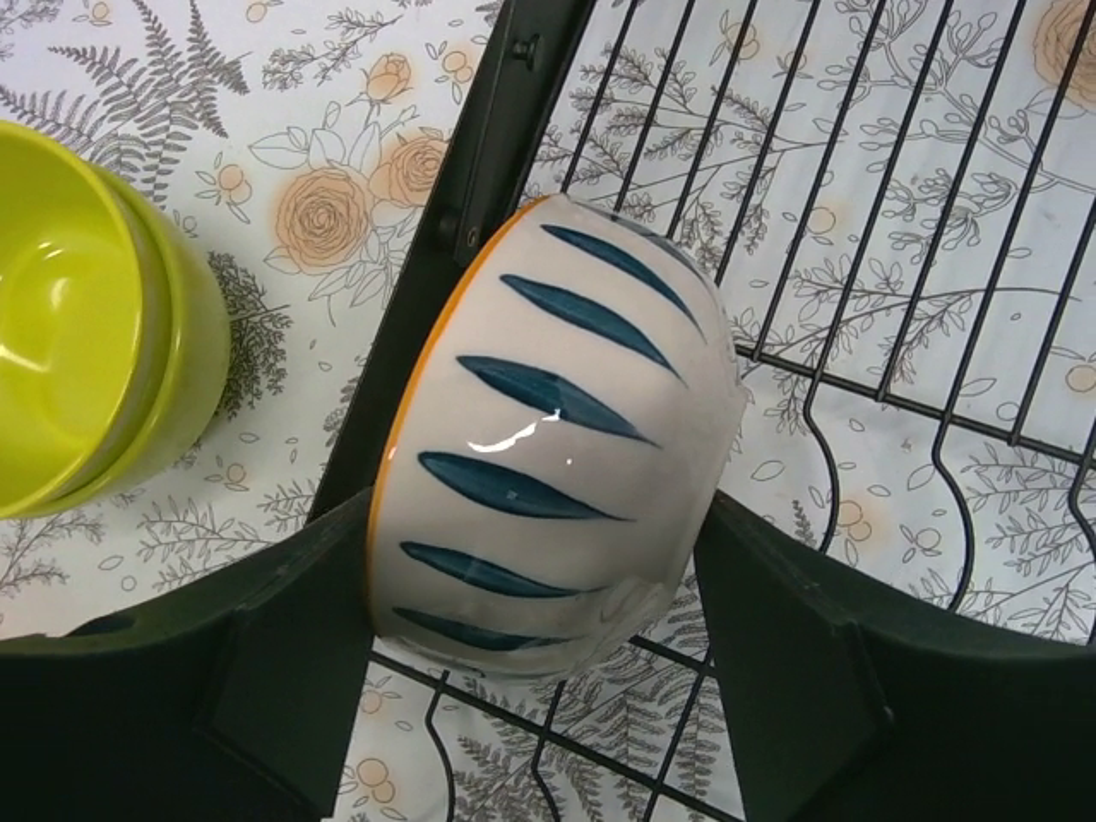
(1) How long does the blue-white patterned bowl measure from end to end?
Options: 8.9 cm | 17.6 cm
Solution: 8.9 cm
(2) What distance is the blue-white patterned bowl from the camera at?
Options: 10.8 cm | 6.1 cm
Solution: 10.8 cm
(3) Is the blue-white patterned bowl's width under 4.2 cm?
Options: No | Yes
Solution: No
